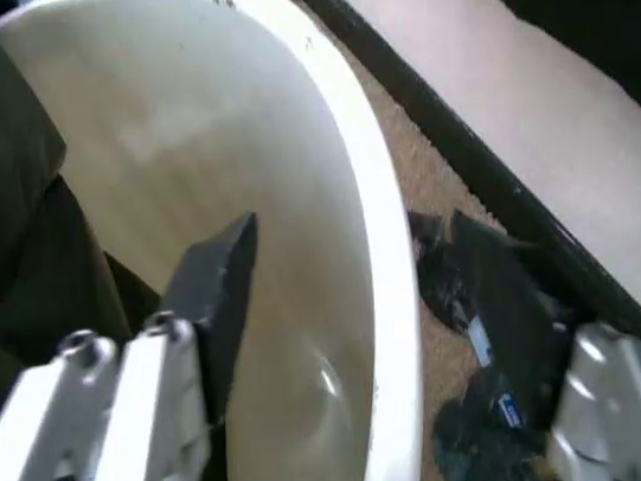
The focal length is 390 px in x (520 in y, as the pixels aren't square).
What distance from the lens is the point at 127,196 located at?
0.21 metres

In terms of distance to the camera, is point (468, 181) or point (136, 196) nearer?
point (136, 196)

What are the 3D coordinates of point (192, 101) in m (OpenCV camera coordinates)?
(-0.056, -0.045, 0.165)

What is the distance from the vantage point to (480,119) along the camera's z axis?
1.096ft

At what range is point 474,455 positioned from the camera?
1.018 feet

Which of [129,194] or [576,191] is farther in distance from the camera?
[576,191]

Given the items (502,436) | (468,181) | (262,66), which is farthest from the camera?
(468,181)

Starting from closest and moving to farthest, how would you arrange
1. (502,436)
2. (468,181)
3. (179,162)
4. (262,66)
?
(262,66) → (179,162) → (502,436) → (468,181)

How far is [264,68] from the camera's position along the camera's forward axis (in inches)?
5.42

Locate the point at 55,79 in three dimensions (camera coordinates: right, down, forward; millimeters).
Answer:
(-117, -53, 165)

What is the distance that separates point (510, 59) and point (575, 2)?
0.437ft

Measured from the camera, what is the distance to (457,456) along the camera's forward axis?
1.027ft

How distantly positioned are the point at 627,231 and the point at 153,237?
0.30 metres

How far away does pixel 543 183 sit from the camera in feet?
0.98

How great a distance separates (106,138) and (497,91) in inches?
10.71

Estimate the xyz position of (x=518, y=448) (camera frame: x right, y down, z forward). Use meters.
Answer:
(0.155, 0.122, 0.305)

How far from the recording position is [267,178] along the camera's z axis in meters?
0.18

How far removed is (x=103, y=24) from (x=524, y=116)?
0.897ft

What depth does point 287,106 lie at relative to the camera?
0.451 feet

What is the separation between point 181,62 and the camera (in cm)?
15.6

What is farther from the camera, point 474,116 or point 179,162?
point 474,116

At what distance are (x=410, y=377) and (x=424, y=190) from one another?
0.34 metres
